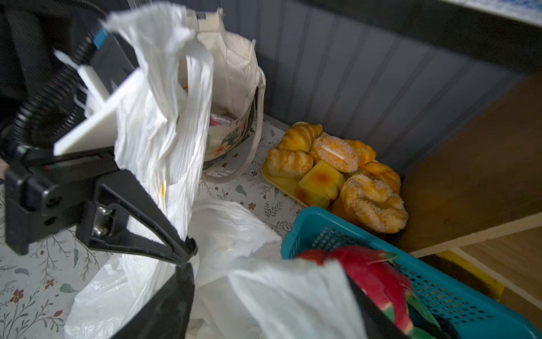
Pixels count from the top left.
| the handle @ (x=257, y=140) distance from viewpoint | 0.385 meters. |
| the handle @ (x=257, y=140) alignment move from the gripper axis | Left 0.005 meters; down 0.043 meters. |
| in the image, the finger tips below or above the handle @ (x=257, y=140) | Below. |
